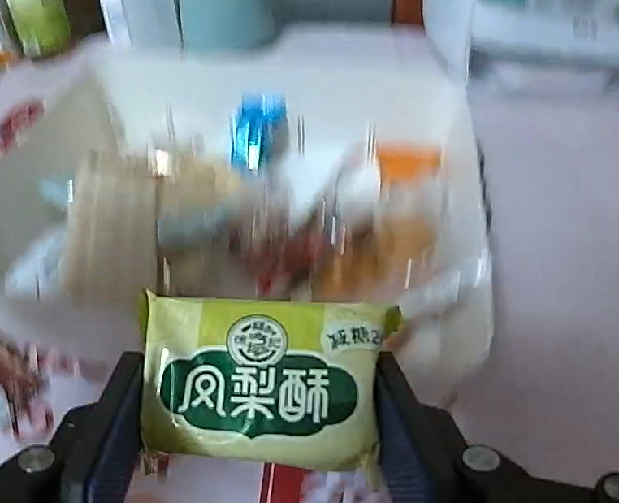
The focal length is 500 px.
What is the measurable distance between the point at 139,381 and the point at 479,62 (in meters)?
0.443

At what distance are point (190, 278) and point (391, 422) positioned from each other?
222 millimetres

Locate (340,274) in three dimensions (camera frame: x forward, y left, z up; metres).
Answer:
(0.270, -0.017, -0.012)

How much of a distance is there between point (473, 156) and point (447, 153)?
8.4cm

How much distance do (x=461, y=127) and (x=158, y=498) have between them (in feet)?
0.979

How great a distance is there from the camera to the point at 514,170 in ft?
1.334

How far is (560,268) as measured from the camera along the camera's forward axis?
0.337 meters

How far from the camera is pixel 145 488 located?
0.241 meters

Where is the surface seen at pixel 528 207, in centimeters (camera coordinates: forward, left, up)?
(37.7, -17.9, 3.4)

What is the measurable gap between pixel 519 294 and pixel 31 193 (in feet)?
1.163

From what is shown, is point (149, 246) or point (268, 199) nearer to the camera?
point (149, 246)

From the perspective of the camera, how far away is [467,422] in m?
0.268

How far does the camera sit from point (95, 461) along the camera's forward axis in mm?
75

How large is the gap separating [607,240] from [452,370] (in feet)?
0.809

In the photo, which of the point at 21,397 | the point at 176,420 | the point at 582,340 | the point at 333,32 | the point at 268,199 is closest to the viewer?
the point at 176,420

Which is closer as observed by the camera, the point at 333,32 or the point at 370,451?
the point at 370,451

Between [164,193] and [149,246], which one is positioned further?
[164,193]

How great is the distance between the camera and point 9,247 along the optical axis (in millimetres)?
298

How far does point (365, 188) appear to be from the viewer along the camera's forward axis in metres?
0.386

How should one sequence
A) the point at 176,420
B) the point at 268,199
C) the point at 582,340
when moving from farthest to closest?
the point at 268,199 → the point at 582,340 → the point at 176,420

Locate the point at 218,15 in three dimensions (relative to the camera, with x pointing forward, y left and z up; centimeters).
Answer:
(49.2, 9.4, 25.8)

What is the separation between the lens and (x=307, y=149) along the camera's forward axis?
411 millimetres

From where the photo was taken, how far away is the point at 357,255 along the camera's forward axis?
27.4cm
